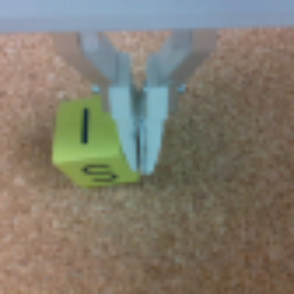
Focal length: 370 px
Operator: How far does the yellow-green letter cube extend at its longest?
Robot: approximately 4.4cm
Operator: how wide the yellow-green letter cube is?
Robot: approximately 3.0cm
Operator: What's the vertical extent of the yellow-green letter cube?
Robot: approximately 4.9cm
